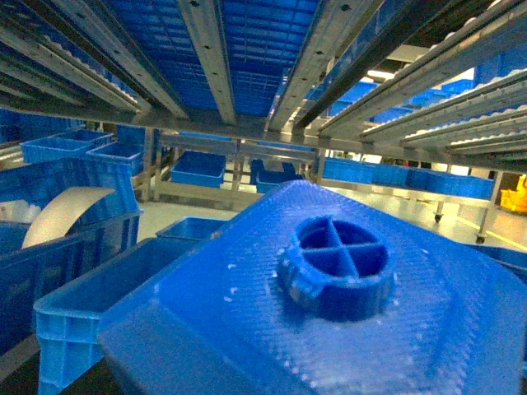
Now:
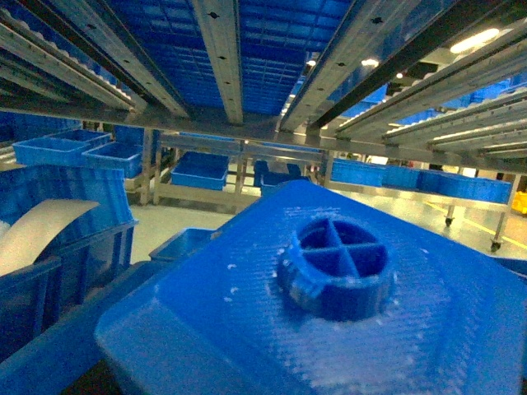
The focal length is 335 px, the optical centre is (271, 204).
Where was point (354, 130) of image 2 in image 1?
[334, 129]
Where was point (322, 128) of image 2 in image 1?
[306, 128]
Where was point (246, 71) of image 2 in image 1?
[235, 80]
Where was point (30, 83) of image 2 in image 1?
[53, 89]
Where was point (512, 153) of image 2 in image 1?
[474, 149]
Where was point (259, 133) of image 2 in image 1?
[252, 132]
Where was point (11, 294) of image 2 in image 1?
[50, 257]
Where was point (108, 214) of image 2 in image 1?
[118, 202]
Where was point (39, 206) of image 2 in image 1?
[66, 191]
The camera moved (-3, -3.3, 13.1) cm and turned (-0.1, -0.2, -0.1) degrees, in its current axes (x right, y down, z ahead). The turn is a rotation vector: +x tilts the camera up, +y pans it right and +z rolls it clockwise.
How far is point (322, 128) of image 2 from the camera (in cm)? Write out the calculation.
Same point in image 1: (306, 128)
Lens distortion: small
With the camera's turn undone = (306, 128) rotated by (0.1, 0.2, 0.1) degrees = (307, 127)
Parallax in x = 307 − 322 = -15 px
Pixels from centre = 307 − 271 = 36 px
Depth = (focal length × move right − pixels from centre × move ahead) ÷ parallax = (335 × (-3) − 36 × 13.1) ÷ (-15) = (-1005 − 471.6) ÷ (-15) = -1476.6 ÷ (-15) = 98.4 cm
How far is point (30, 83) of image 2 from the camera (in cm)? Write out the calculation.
Same point in image 1: (53, 89)
Lens distortion: small
With the camera's turn undone = (53, 89) rotated by (0.1, 0.2, 0.1) degrees = (55, 88)
Parallax in x = 55 − 30 = 25 px
Pixels from centre = 55 − 271 = -216 px
Depth = (focal length × move right − pixels from centre × move ahead) ÷ parallax = (335 × (-3) − (-216) × 13.1) ÷ 25 = (-1005 − (-2829.6)) ÷ 25 = 1824.6 ÷ 25 = 73.0 cm
